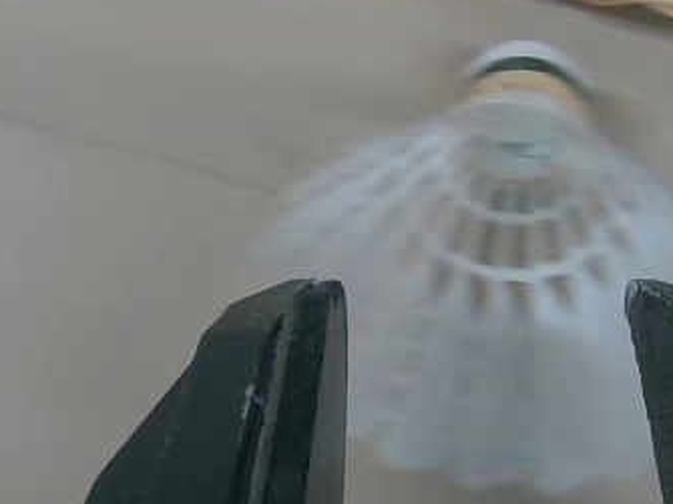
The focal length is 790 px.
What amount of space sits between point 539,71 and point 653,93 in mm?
26

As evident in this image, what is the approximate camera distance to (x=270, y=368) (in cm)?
7.3

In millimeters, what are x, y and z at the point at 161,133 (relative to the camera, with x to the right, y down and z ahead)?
(-35, -24, 159)

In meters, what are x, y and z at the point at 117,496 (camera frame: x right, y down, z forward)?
(-0.017, 0.019, 0.064)

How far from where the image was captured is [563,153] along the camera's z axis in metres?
0.155

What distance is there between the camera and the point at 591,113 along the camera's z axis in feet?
0.534

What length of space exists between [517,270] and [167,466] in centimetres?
9.9

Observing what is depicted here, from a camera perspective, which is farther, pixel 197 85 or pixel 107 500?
pixel 197 85

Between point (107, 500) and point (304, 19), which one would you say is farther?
point (304, 19)

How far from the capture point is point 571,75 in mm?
167

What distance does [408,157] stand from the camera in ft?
0.517

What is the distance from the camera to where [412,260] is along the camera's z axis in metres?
0.148

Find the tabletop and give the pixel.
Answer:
(5, 252)

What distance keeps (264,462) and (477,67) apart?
12.7 cm

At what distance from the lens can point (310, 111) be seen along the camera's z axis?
16.4 centimetres

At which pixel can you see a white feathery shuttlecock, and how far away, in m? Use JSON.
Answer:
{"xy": [511, 286], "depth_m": 0.148}

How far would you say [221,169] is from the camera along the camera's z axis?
0.506ft

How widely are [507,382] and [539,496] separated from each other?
0.026 metres

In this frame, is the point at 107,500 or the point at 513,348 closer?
the point at 107,500
